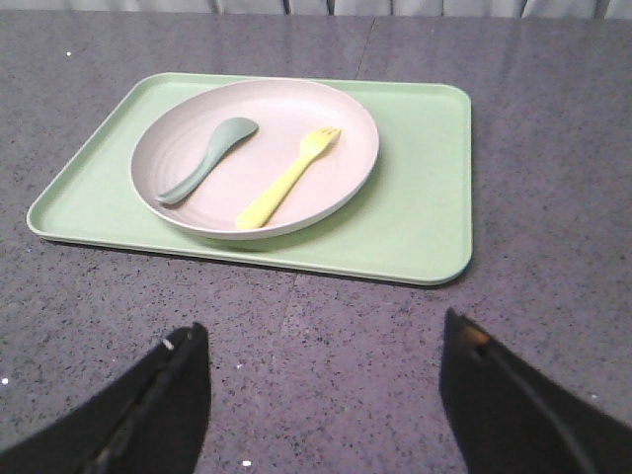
The distance separating the plate at column 326, row 179 from the fingertips is 33 centimetres.
